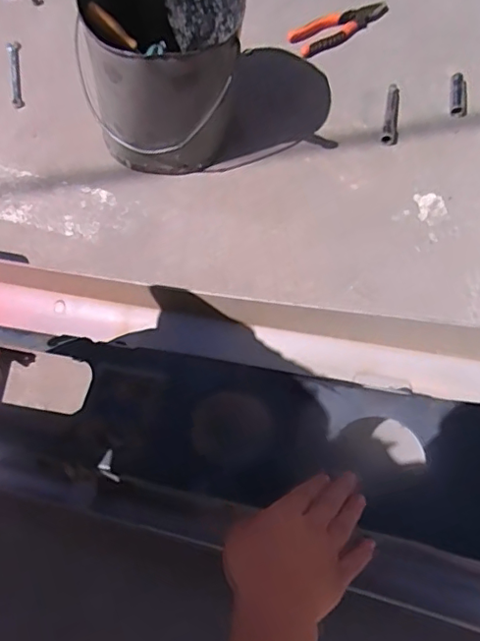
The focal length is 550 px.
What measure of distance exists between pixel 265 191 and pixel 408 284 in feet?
0.86

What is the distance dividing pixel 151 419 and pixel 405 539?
0.869ft

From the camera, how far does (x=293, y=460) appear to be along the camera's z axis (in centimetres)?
53.5

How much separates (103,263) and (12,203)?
7.41 inches

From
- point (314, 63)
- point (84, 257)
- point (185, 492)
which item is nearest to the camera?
point (185, 492)

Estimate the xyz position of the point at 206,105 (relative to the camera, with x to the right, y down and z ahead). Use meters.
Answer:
(-0.050, -0.293, 0.785)

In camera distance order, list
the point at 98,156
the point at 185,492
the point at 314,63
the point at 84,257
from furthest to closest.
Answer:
1. the point at 314,63
2. the point at 98,156
3. the point at 84,257
4. the point at 185,492

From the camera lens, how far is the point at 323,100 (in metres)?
0.98

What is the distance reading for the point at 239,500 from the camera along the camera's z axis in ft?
1.71

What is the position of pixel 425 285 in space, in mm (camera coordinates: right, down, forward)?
(264, -46, 843)

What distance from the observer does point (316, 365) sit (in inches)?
26.36

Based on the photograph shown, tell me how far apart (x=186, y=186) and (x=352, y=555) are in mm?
637

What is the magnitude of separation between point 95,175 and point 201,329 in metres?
0.38

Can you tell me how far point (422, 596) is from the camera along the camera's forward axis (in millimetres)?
531

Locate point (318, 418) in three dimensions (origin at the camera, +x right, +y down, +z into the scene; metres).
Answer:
(0.075, 0.098, 0.549)

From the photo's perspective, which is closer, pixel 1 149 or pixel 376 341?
pixel 376 341

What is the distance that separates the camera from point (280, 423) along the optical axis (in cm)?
55.3

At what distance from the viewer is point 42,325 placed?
72.8 cm

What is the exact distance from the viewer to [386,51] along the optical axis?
103.0 centimetres

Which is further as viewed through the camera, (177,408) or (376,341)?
(376,341)

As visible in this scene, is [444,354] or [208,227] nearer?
[444,354]

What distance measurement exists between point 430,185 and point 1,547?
81.6cm

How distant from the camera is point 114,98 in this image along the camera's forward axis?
2.587 feet
